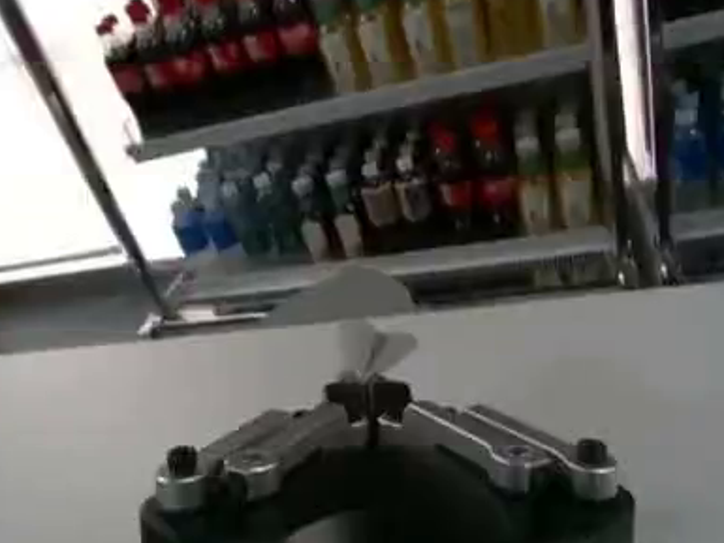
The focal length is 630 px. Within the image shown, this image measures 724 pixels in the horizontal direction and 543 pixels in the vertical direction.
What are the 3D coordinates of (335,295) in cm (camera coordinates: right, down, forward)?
(-4.5, 4.1, 104.3)

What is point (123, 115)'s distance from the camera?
1.939 meters

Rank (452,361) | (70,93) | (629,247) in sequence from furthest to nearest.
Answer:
1. (70,93)
2. (629,247)
3. (452,361)

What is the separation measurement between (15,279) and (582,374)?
2.605 meters

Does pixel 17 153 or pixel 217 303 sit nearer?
pixel 217 303

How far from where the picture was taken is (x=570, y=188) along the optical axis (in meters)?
1.098

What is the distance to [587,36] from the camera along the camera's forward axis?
980 mm

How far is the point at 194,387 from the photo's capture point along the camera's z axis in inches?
15.87

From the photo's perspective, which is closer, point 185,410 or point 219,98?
point 185,410

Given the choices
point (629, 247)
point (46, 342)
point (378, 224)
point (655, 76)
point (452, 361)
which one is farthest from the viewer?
point (46, 342)

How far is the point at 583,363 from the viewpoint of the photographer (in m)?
0.324

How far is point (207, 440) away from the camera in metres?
0.358

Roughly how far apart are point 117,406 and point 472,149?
33.48 inches

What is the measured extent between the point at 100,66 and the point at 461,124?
1246 millimetres

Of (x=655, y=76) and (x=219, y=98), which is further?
(x=219, y=98)

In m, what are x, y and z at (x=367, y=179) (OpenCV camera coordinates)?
(0.010, -0.174, 1.180)

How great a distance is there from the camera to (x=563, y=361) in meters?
0.330

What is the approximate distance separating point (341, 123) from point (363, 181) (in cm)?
22.2

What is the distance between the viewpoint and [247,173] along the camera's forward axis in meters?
1.297

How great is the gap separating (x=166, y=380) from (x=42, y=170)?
2.073 metres

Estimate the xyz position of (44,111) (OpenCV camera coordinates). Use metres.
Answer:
(-1.059, -0.531, 2.035)

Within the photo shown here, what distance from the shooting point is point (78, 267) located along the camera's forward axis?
235.2cm
